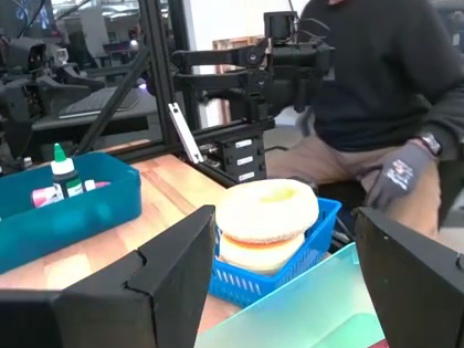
wrist cam up-down from the gripper axis to the basket at (280, 261)	5.6 in down.
the basket at (280, 261) depth (from camera)	12.7 in.
